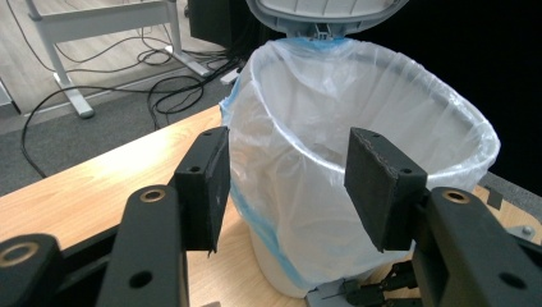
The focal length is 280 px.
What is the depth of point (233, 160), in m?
0.253
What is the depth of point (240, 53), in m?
1.991
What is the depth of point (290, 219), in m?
0.202
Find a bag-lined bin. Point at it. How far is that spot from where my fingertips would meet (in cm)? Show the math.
Where the fingertips would meet: at (283, 141), depth ≈ 10.8 cm
Bag-lined bin: at (292, 200), depth ≈ 19.4 cm
Forward = object depth − fingertip depth = 19.4 − 10.8 = 8.6 cm
Right of the fingertips ≈ 1.0 cm
Down from the fingertips ≈ 3.7 cm
Straight-line distance = √(forward² + right² + down²) = √(8.6² + 1.0² + 3.7²) = 9.4 cm
